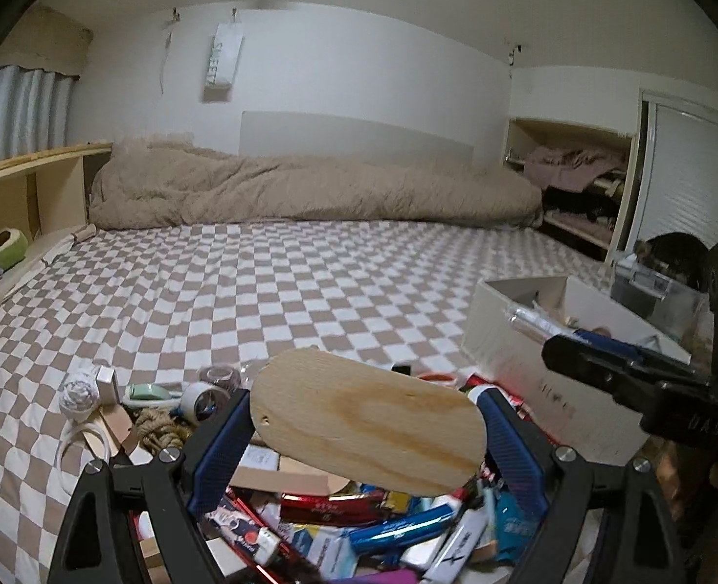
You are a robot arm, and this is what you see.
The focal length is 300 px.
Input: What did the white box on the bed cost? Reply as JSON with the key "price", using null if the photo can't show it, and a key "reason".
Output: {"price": null, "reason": "The photo doesn't show what the box cost."}
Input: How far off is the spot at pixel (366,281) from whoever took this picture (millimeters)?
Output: 611 mm
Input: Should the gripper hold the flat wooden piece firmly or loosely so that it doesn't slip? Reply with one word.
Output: Firmly
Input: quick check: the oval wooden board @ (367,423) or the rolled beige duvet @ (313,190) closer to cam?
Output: the oval wooden board
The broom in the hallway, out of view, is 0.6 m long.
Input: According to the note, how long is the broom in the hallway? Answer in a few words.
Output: 0.6 m long
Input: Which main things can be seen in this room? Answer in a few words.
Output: Bed, bedding, white box, shelves, curtain, assorted small items
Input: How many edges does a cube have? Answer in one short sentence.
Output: A cube has twelve edges.
